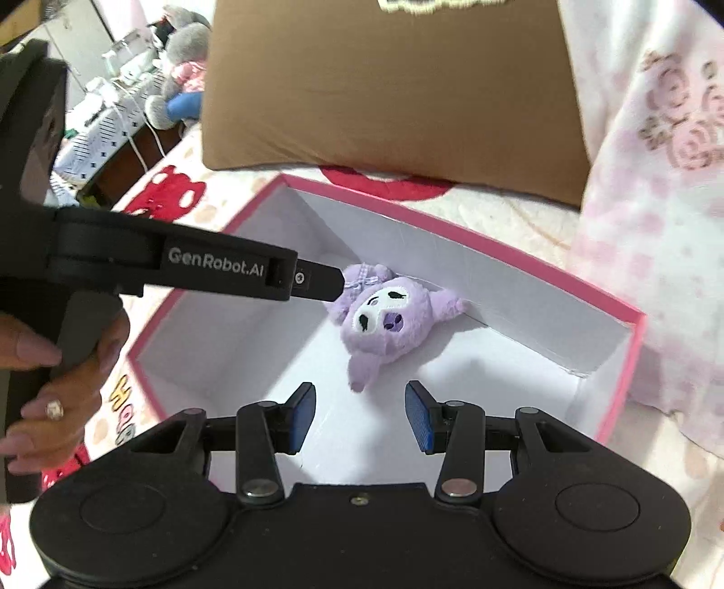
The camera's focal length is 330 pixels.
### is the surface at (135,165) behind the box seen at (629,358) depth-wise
yep

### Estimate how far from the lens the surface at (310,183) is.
The surface at (310,183) has a depth from the camera of 24.5 cm.

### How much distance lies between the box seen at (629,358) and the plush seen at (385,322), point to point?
The real-world distance between the box seen at (629,358) and the plush seen at (385,322) is approximately 16.9 cm.

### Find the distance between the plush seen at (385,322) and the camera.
The plush seen at (385,322) lies at roughly 25.0 cm from the camera.

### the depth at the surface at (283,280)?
The camera's distance to the surface at (283,280) comes out to 10.2 cm.

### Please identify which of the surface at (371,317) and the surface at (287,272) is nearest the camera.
Of the surface at (371,317) and the surface at (287,272), nearest the camera position is the surface at (287,272).

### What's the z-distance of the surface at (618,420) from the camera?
The camera depth at the surface at (618,420) is 19.0 cm.

